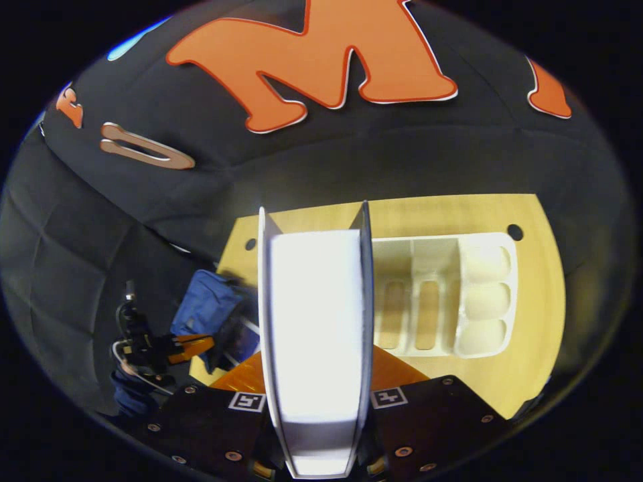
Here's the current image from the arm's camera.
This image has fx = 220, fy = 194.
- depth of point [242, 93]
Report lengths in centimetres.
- 26.0cm
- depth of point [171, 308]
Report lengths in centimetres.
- 90.4cm
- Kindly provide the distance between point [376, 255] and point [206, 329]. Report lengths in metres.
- 0.544m
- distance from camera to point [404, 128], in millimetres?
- 309mm
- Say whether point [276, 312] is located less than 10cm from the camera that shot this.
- yes
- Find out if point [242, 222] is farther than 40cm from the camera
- yes
